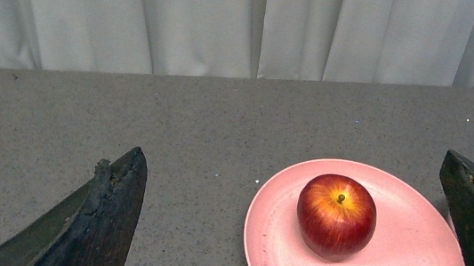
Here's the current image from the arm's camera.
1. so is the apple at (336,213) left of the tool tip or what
nope
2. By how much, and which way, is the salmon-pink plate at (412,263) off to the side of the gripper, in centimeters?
15.2 centimeters right
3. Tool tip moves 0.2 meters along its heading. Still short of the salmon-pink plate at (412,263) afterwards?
nope
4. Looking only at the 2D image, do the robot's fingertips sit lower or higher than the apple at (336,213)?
higher
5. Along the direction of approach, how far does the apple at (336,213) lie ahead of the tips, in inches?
approx. 6.2 inches
